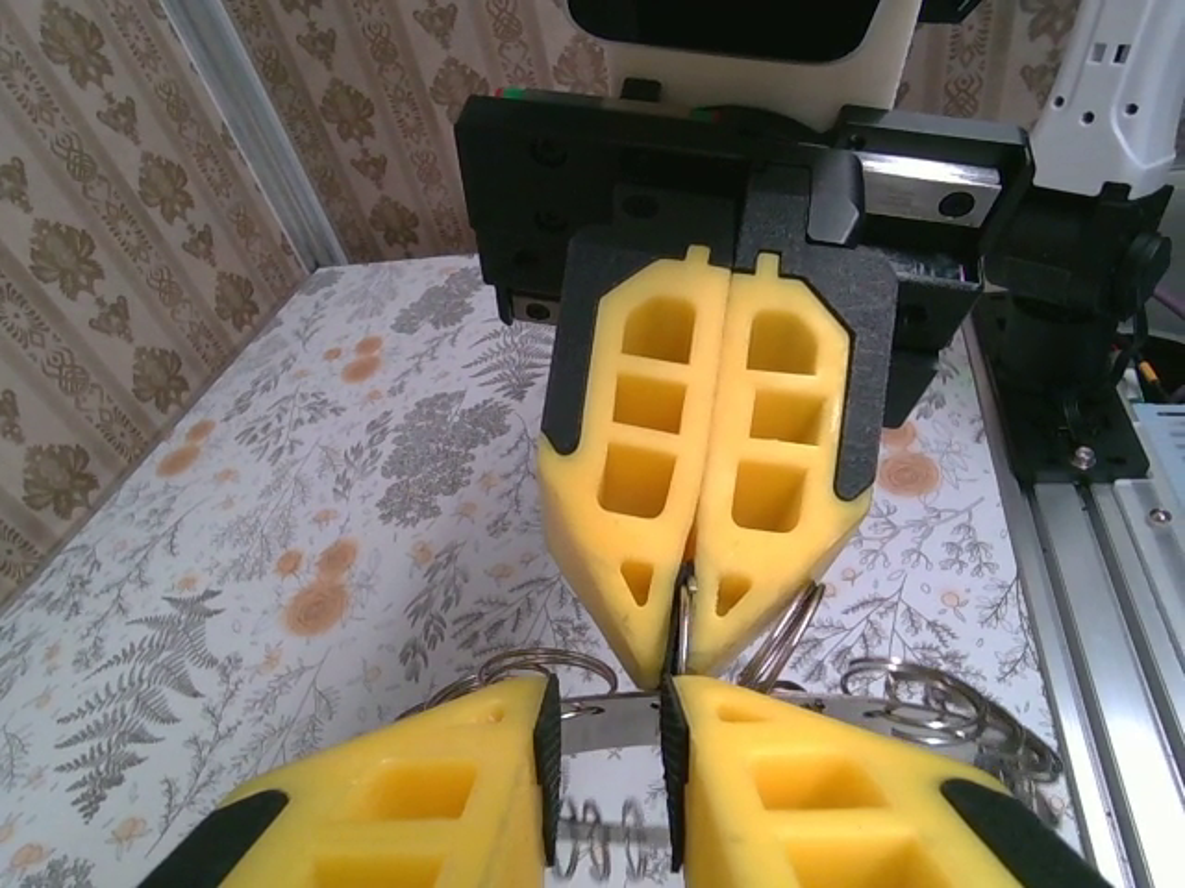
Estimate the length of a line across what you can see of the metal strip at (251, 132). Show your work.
True size: about 5.3 cm
Endpoints: (237, 140), (278, 119)
Apparent size = sqrt((278 - 237)^2 + (140 - 119)^2) = 46 px
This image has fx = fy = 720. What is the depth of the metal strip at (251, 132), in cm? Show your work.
Depth = focal length * true size / apparent size = 720 * 5.3 / 46 = 83.0 cm
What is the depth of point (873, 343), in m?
0.112
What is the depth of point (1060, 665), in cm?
35.8
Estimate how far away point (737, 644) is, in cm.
10.7
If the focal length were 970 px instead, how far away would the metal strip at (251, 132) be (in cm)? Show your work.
Depth = focal length * true size / apparent size = 970 * 5.3 / 46 = 111.8 cm
